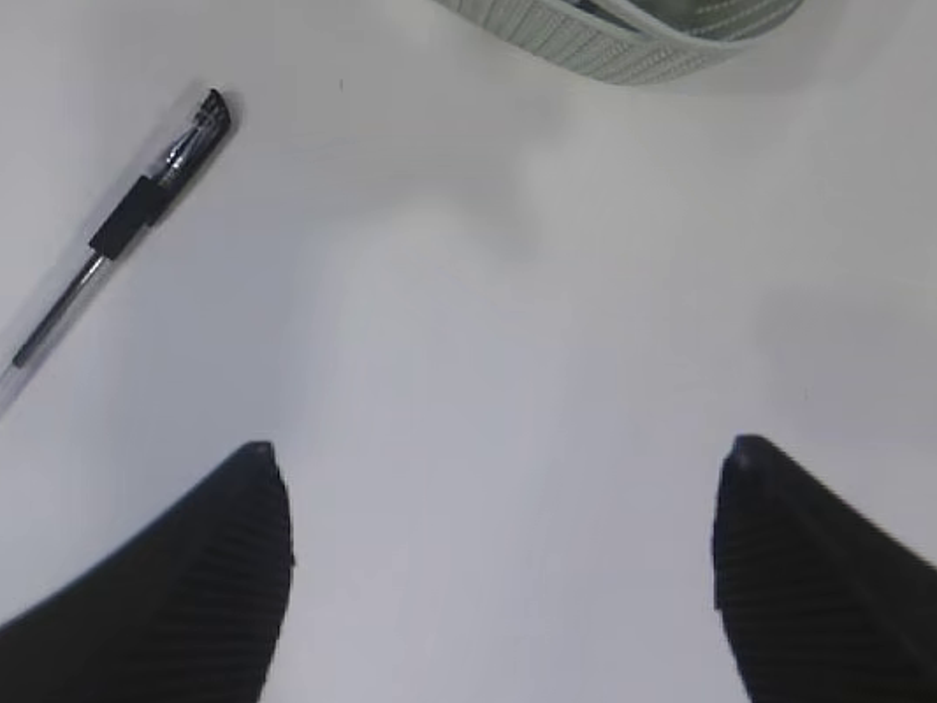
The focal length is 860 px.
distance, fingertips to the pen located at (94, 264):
0.226m
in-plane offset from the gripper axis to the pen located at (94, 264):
left: 0.135m, then down: 0.044m
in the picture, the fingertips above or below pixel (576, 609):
above
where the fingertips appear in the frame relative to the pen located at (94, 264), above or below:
below
